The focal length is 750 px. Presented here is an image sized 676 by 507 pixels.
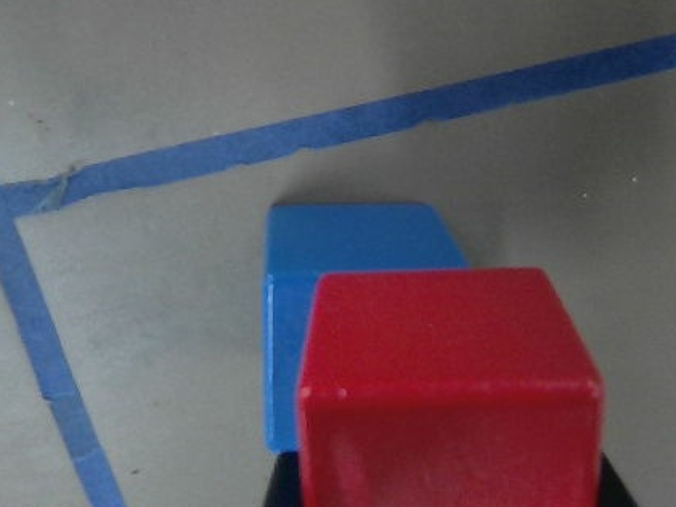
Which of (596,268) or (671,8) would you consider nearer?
(671,8)

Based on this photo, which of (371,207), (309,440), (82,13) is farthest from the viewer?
(371,207)

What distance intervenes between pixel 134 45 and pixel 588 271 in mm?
148

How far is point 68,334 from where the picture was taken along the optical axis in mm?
225

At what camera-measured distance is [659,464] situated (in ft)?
0.859

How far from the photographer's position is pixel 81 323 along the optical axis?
0.224 m

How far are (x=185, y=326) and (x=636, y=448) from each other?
160mm

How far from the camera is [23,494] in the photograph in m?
0.246

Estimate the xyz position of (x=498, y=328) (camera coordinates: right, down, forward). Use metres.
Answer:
(0.029, 0.014, 0.136)

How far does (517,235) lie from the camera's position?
0.223 m

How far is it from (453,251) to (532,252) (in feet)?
0.159

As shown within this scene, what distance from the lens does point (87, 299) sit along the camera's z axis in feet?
0.726

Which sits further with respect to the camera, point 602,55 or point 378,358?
point 602,55

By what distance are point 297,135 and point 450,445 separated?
0.357ft

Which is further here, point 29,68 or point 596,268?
point 596,268

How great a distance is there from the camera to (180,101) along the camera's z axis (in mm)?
201

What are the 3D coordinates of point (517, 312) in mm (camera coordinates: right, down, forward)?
(34, 11, 140)

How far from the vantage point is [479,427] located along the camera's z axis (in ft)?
0.403

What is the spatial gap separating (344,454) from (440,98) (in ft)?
0.374

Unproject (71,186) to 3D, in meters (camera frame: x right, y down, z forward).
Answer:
(-0.073, -0.018, 0.208)

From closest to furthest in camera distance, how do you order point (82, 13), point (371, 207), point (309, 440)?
1. point (309, 440)
2. point (82, 13)
3. point (371, 207)

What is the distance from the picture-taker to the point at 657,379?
0.248 meters

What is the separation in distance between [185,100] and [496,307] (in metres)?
0.106
